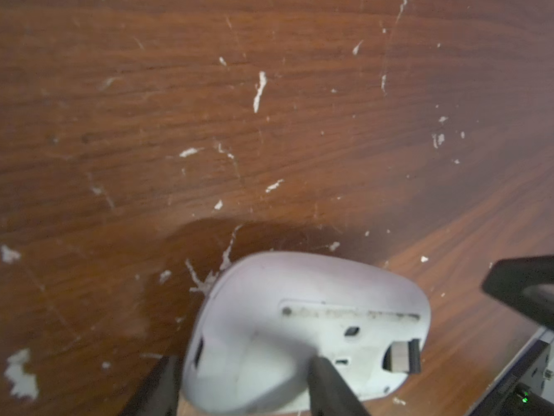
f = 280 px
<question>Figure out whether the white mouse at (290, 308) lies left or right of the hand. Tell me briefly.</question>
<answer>Measured against the claw, the white mouse at (290, 308) lies right.</answer>
